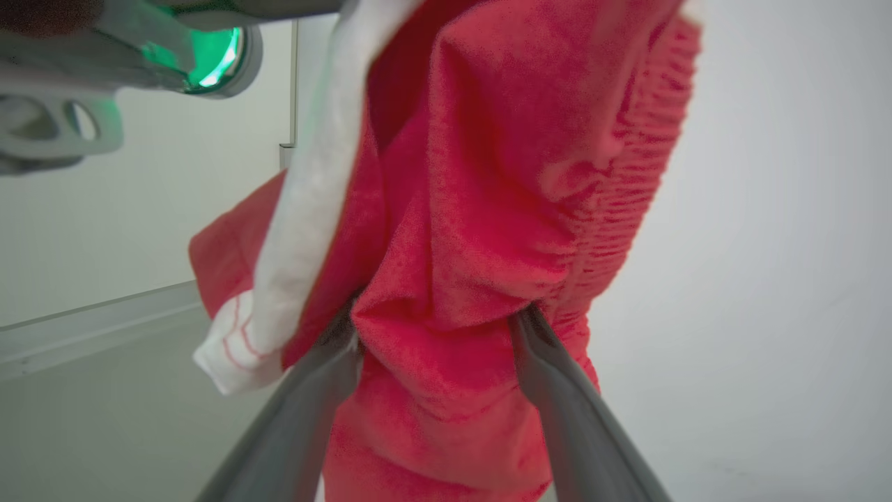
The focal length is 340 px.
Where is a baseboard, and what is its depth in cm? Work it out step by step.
Pixel: (113, 321)
Endpoints: (93, 305), (104, 350)
Size in pixels = sqrt((104 - 93)^2 + (350 - 305)^2) = 46 px
True size ≈ 8.9 cm
Distance = focal length * true size / size in pixels = 340 * 8.9 / 46 = 65.8 cm
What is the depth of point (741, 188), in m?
0.38
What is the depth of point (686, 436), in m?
0.49
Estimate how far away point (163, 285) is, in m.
0.67
